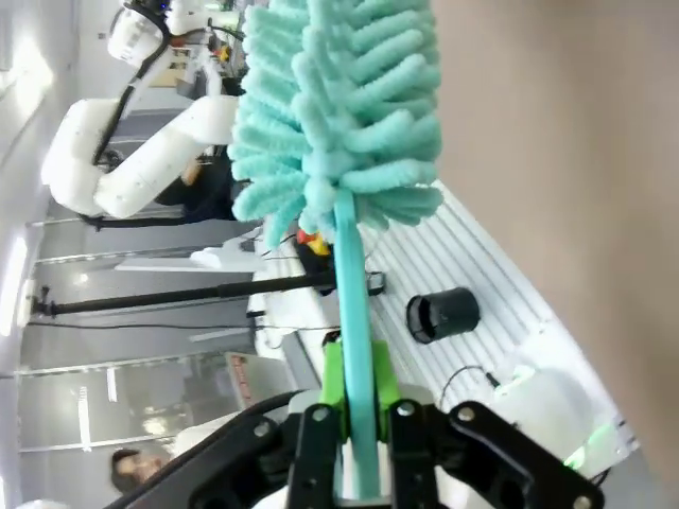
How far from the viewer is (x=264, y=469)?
0.336ft

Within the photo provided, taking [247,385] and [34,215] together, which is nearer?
[247,385]

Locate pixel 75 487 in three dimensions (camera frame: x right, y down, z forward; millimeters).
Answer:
(-1738, 1478, 1764)

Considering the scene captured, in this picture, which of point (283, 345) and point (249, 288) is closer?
point (249, 288)

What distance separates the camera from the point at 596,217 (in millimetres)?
287

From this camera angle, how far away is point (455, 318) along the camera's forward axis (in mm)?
589

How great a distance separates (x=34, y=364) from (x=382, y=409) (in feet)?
10.54

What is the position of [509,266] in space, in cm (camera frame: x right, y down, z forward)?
(26.0, 0.6, 54.6)

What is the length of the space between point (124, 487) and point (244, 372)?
2.409ft

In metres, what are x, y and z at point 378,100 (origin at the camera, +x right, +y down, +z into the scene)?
(0.015, -0.065, 0.143)

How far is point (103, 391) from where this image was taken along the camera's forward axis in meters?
2.32

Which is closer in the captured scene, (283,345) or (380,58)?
(380,58)

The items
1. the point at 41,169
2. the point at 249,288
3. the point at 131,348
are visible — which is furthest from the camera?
the point at 41,169

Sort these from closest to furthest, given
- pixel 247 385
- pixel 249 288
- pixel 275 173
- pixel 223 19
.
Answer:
pixel 275 173, pixel 249 288, pixel 247 385, pixel 223 19

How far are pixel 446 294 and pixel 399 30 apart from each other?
0.52 metres

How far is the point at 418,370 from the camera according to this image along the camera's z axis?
75.8 cm

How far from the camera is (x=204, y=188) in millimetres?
2659

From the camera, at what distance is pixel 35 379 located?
2.12 meters

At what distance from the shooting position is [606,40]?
0.784 feet

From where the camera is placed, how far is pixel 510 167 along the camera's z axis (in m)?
0.37

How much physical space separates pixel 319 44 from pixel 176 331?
314.1 centimetres

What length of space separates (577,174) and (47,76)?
5073mm

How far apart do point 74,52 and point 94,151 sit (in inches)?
221.77
